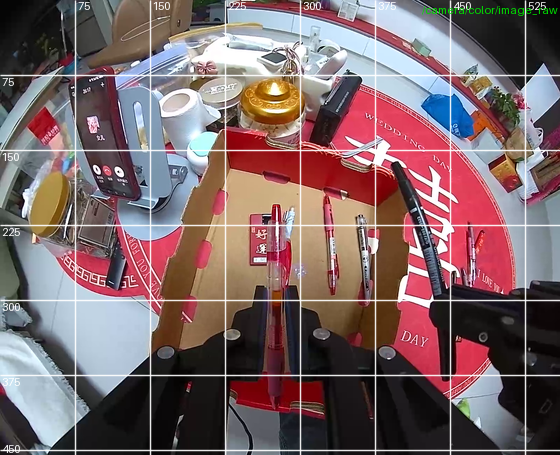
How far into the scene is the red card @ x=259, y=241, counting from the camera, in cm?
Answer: About 28.2 cm.
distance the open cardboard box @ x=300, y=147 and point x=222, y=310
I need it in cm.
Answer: About 22.7 cm.
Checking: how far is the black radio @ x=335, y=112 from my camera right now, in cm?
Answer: About 25.9 cm.
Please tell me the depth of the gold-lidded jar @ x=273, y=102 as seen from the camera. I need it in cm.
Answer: About 24.4 cm.
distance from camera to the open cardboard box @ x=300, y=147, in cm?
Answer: About 24.1 cm.
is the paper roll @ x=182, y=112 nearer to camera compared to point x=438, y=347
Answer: Yep.
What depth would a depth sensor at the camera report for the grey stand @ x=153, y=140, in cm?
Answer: About 16.4 cm.
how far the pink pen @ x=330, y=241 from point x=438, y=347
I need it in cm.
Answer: About 29.4 cm.
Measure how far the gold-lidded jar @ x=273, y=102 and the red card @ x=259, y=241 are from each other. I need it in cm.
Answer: About 18.8 cm.
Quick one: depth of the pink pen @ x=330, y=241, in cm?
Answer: About 29.1 cm.
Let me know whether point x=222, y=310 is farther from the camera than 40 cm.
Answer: Nope.
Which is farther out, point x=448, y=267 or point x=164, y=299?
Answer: Point x=448, y=267.
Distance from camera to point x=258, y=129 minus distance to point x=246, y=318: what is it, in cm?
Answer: About 18.0 cm.
